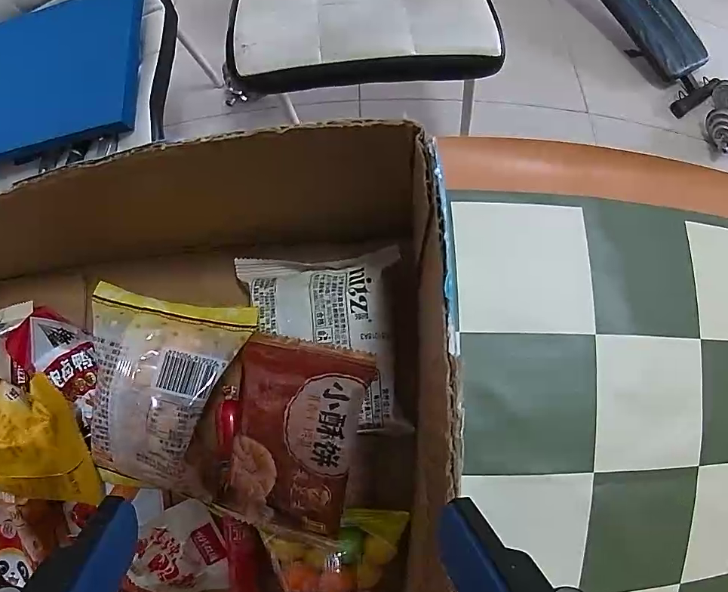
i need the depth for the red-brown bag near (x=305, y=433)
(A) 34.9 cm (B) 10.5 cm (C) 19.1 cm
C

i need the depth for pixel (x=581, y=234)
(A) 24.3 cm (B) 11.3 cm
A

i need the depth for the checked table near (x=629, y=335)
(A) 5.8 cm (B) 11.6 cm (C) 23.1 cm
C

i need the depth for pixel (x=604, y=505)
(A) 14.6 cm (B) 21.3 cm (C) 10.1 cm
B

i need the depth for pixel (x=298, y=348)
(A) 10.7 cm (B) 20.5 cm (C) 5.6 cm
B

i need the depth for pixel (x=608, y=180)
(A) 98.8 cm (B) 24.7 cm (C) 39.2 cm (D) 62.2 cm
B

